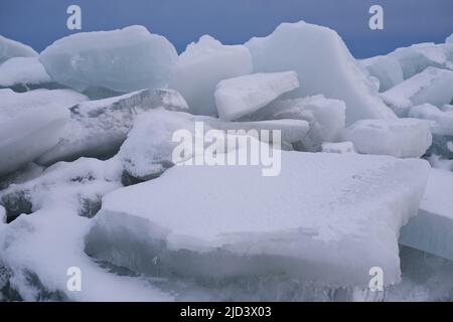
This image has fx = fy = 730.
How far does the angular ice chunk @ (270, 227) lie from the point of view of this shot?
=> It's roughly 2.87 meters from the lens.
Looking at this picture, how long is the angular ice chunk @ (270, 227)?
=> Somewhere around 1.35 meters.
